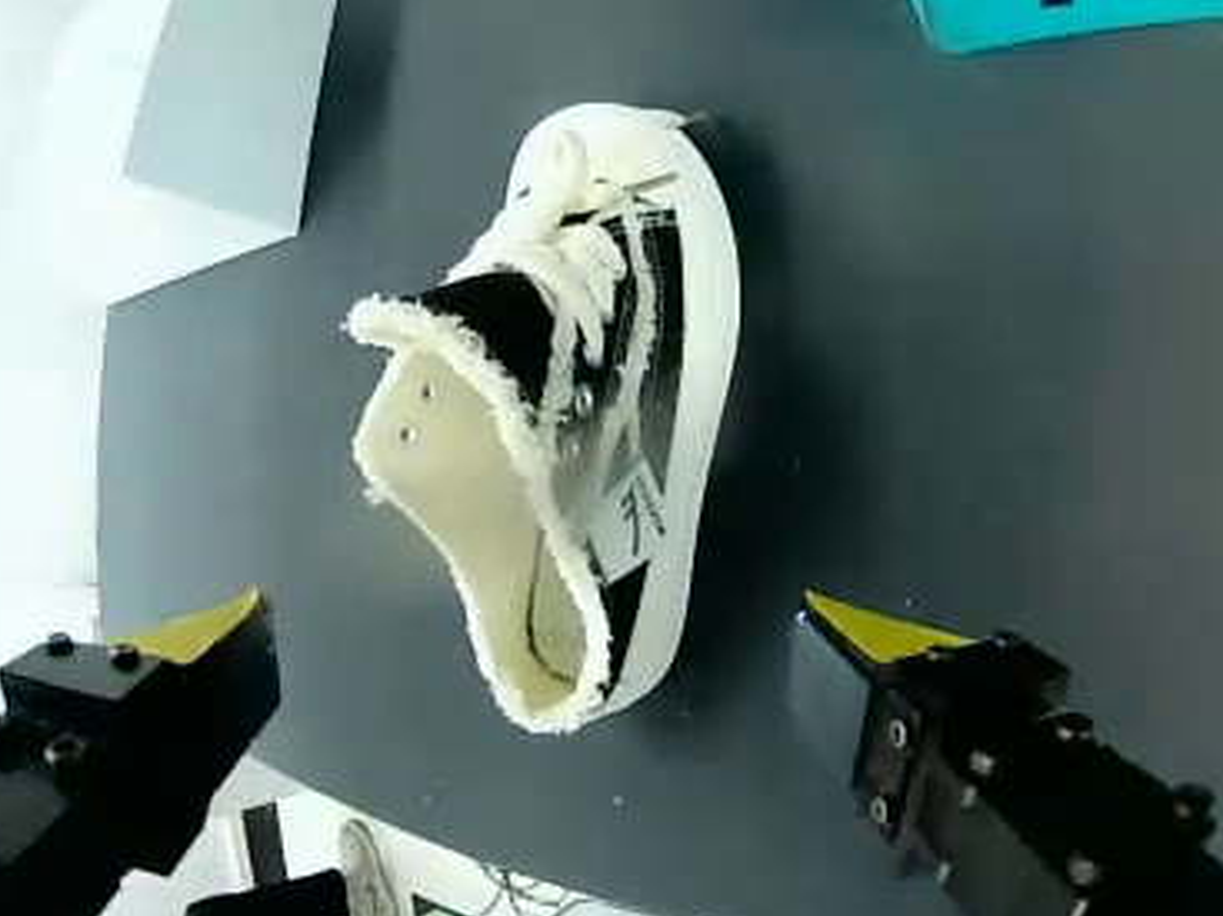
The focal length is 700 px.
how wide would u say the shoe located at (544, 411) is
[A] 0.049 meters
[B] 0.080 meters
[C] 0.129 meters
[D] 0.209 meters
C
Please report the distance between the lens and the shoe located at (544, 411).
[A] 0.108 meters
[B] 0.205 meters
B
